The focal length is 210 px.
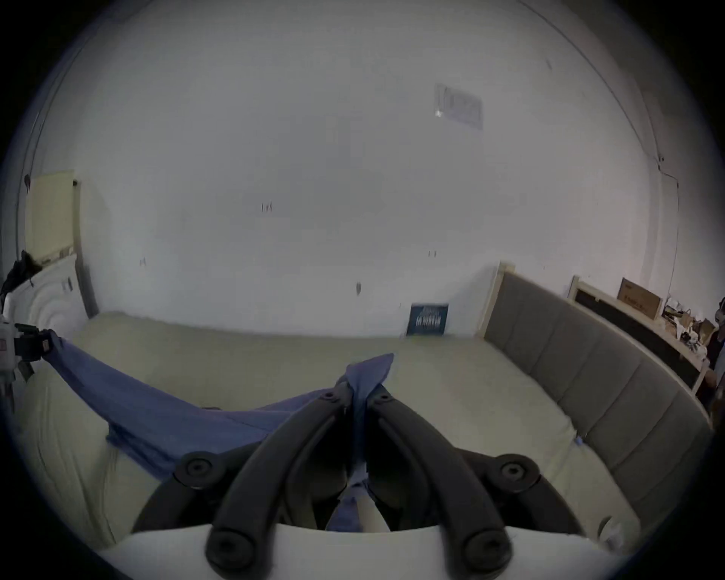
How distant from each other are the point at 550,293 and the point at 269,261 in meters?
0.966

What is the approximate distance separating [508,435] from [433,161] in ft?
2.861

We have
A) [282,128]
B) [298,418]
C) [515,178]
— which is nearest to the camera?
[298,418]

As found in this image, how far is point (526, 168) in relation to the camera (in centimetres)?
69.3

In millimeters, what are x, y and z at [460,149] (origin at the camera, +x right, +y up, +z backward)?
(373, 536, -645)

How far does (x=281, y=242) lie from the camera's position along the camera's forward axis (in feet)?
2.253

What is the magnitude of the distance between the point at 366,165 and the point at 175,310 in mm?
962

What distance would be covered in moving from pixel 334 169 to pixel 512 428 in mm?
913

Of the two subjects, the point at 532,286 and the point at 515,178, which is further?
the point at 515,178

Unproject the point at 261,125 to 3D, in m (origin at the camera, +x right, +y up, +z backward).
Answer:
(-0.337, 0.554, -0.527)

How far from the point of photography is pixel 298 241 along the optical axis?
695 mm

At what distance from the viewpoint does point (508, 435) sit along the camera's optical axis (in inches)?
14.34

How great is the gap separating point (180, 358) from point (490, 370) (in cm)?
102.9

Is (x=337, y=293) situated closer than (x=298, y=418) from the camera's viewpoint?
No

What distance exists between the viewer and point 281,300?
756 millimetres

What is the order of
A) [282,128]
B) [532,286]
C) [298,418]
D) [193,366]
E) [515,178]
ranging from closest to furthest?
[298,418] → [193,366] → [282,128] → [532,286] → [515,178]

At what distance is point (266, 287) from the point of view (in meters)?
0.732

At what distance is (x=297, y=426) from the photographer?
6.6cm

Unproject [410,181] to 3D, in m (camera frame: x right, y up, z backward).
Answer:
(0.167, 0.378, -0.674)

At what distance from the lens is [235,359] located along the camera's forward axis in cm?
57.7

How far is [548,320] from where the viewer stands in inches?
20.29

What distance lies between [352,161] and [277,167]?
24.6 cm

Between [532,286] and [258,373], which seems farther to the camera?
[532,286]
